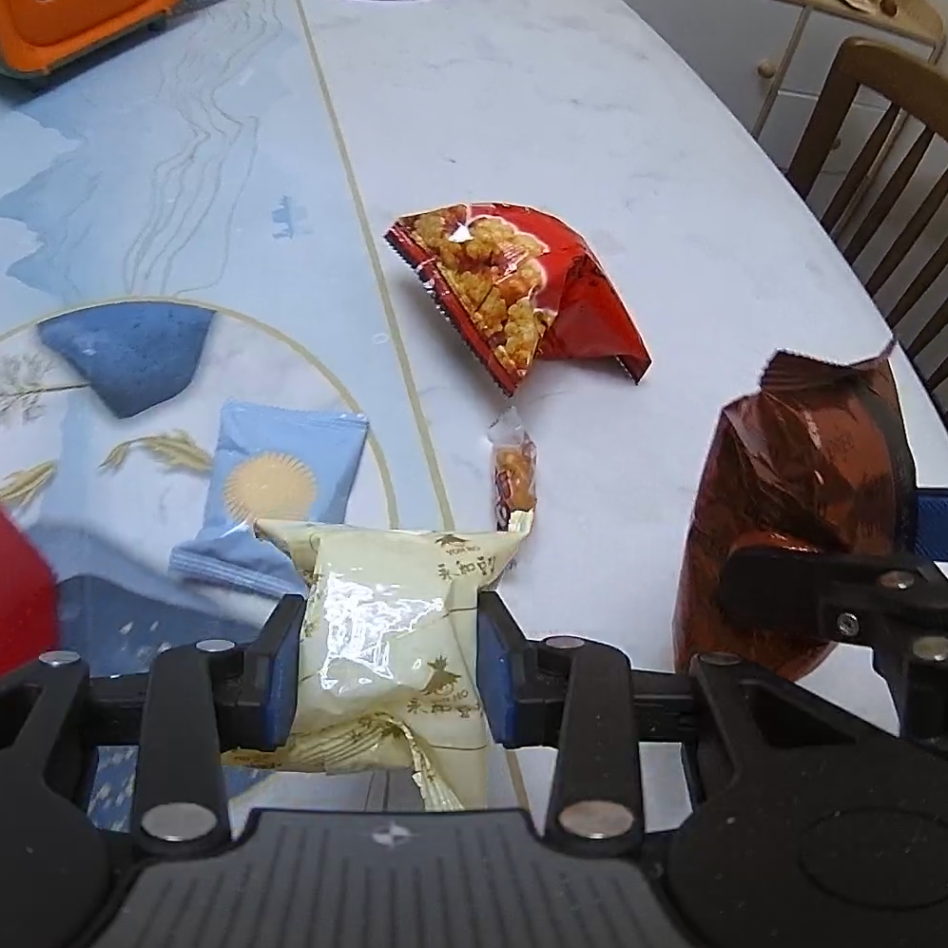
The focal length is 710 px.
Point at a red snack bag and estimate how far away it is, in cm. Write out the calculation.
Location: (521, 284)
Edges: (464, 341), (588, 246)
Span in the image = √((588 − 464)² + (341 − 246)²) = 156 px
Actual span ≈ 6.6 cm
Depth = focal length × actual span ÷ span in the image = 710 × 6.6 ÷ 156 = 30.0 cm
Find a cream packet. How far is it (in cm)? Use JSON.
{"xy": [388, 627], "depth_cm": 13.7}
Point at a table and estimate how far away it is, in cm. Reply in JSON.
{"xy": [635, 123], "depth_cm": 45.2}
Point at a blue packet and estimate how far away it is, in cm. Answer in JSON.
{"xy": [274, 493], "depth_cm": 26.7}
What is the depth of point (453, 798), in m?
0.136
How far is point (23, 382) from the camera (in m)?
0.308
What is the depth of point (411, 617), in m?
0.138
